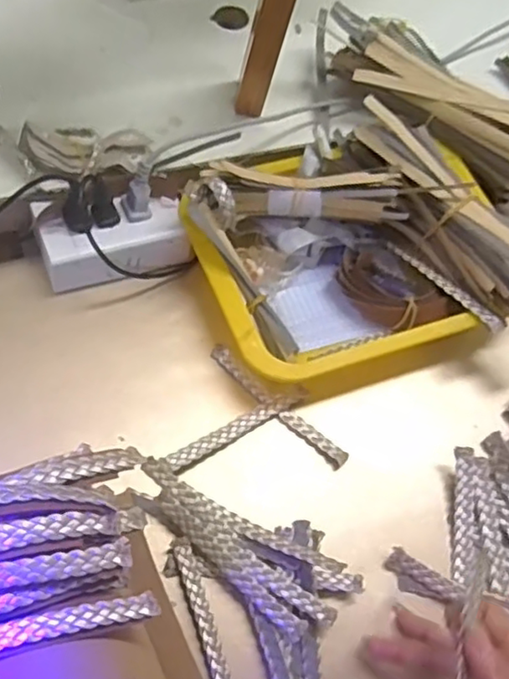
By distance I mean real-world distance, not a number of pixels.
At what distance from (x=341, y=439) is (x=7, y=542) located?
29.4 cm

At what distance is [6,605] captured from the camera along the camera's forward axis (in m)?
0.278

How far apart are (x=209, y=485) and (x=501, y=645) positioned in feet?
0.684

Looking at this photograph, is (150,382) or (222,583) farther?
(150,382)

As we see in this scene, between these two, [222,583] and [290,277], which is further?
[290,277]

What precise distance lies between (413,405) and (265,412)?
12.4cm

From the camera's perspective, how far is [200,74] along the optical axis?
63.0 cm

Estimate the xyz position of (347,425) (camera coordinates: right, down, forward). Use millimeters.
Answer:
(70, 72, 514)

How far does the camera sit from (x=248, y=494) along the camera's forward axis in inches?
18.28

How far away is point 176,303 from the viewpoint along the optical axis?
536 millimetres

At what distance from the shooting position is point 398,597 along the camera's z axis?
0.449m

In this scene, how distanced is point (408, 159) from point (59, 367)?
322 mm

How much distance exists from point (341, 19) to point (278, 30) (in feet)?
0.381

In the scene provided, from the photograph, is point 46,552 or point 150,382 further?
point 150,382

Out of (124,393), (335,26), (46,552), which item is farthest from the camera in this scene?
(335,26)

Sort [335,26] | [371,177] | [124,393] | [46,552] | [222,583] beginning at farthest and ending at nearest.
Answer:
[335,26]
[371,177]
[124,393]
[222,583]
[46,552]

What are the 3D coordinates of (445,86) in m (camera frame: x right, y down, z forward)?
(0.150, -0.201, 0.608)

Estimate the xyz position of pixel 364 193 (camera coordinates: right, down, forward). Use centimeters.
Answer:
(7.9, -10.6, 53.8)

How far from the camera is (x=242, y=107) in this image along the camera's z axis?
0.598 metres

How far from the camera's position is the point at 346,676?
0.410 m

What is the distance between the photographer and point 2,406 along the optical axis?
18.17 inches

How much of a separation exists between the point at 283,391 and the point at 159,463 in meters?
0.118

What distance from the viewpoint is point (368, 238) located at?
0.582m
